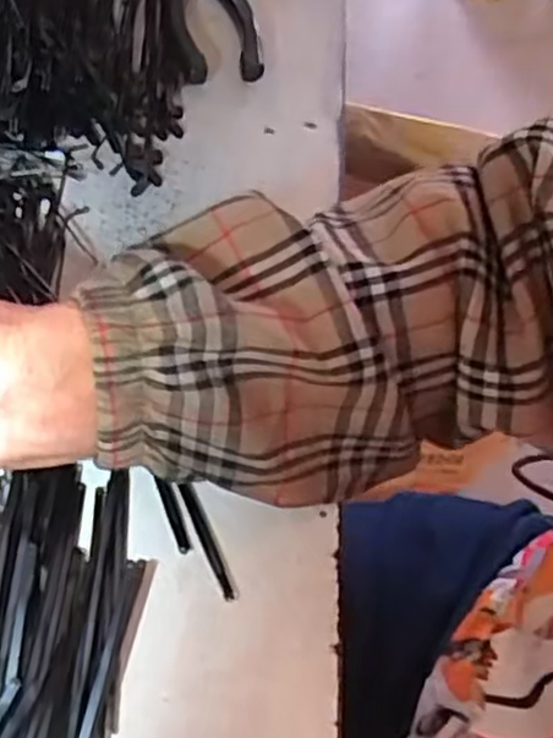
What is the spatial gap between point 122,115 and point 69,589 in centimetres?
24.8

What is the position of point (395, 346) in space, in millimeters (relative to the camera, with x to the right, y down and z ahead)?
(43, -9, 305)

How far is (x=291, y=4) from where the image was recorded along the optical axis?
0.500 metres

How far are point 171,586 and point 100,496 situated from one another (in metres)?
0.043

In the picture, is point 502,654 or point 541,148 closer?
point 541,148

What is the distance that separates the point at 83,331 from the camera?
10.39 inches

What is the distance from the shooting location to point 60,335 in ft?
0.856

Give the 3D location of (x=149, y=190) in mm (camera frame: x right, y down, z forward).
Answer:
(-64, -90, 398)

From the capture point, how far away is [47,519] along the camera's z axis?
312mm

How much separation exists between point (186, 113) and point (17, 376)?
0.229 meters

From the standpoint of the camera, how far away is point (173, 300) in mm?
268

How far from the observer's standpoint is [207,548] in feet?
1.033

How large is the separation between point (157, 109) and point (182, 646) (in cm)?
27.2

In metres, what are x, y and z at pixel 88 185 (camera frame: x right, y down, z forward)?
(-0.095, -0.093, 0.396)

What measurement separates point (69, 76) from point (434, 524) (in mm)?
326

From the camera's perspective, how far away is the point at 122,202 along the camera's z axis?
15.51 inches

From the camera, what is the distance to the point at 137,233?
1.275 feet

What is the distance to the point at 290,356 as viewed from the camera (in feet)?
0.898

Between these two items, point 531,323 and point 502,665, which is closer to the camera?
point 531,323

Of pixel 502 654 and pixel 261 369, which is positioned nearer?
pixel 261 369

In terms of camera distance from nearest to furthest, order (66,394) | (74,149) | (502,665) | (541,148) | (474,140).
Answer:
(66,394) < (541,148) < (502,665) < (74,149) < (474,140)

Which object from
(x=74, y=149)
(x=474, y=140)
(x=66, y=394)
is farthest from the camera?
(x=474, y=140)

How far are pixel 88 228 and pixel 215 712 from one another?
0.720 ft
